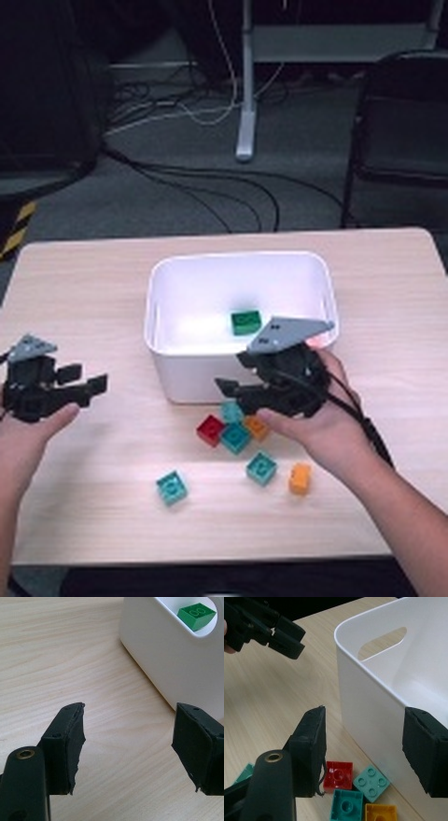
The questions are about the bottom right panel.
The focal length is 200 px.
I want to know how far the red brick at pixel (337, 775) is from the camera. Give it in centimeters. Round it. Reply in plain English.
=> Measured from the camera, the red brick at pixel (337, 775) is 23 cm away.
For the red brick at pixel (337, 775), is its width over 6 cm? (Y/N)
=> N
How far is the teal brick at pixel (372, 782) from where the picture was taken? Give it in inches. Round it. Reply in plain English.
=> The teal brick at pixel (372, 782) appears at a camera distance of 9 in.
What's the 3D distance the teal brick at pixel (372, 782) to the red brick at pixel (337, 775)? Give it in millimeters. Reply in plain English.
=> The distance from the teal brick at pixel (372, 782) to the red brick at pixel (337, 775) is 40 mm.
